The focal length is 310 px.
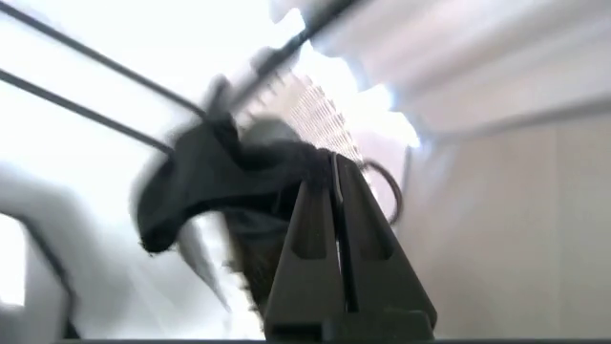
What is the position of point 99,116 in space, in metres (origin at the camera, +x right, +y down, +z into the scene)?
(-0.487, -0.128, 0.734)

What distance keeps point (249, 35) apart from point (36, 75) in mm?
547

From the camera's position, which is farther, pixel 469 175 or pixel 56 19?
pixel 469 175

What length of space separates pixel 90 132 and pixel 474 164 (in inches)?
46.27

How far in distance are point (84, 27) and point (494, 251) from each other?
1.289 m

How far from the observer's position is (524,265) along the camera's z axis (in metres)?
0.898

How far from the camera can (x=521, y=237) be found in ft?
3.037

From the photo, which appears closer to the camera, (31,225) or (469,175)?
(31,225)

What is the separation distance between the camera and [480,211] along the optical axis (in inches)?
40.77

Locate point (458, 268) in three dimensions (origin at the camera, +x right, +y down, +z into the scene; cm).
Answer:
(51.7, 32.8, 102.6)

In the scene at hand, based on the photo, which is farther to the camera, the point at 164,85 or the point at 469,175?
the point at 469,175

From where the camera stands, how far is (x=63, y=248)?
67.6 centimetres

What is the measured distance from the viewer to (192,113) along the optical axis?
849 millimetres

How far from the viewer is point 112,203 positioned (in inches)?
29.40

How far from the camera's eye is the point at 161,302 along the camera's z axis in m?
0.774

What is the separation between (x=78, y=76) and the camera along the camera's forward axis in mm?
714

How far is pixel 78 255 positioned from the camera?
0.688 metres

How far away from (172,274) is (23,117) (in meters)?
0.483

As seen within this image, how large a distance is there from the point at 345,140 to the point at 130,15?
0.642 meters

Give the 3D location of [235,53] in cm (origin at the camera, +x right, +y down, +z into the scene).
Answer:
(-20.6, -35.2, 93.2)

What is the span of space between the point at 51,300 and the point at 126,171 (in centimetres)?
31.6
